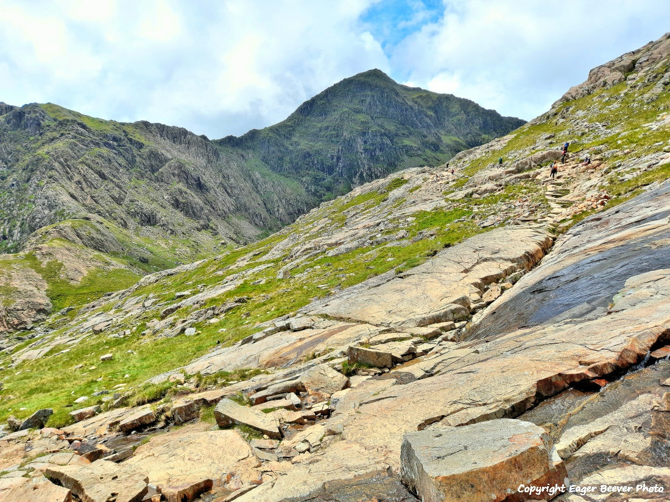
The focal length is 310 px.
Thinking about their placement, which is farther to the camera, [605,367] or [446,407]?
[446,407]

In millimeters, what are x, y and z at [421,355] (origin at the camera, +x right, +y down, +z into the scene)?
(4688, 5666, 16688)

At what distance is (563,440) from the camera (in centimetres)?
642

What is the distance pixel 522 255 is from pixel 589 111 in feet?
260

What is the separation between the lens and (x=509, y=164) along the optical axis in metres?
70.4

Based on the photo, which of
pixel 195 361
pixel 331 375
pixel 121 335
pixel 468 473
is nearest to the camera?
pixel 468 473

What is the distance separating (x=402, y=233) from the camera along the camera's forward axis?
2035 inches

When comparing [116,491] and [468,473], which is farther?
[116,491]

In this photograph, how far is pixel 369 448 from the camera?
28.7 feet

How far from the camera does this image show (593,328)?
32.8 ft

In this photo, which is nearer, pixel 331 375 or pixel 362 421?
pixel 362 421

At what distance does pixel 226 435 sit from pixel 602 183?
43429mm

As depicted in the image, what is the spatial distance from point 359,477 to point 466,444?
288 centimetres

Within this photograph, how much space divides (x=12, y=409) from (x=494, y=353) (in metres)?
31.1

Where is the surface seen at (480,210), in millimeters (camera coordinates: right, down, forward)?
(21667, -5971, 45562)

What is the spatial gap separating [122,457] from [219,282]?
57643 millimetres

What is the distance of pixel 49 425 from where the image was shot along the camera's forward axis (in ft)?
57.2

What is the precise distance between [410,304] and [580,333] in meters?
13.4

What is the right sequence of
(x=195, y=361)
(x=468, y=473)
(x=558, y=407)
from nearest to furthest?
(x=468, y=473) < (x=558, y=407) < (x=195, y=361)

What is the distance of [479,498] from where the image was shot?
5.17m

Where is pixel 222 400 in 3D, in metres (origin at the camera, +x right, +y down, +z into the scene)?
(-4.94, 6.59, 13.49)

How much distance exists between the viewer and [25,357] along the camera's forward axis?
50.2 metres

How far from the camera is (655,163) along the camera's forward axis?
101ft
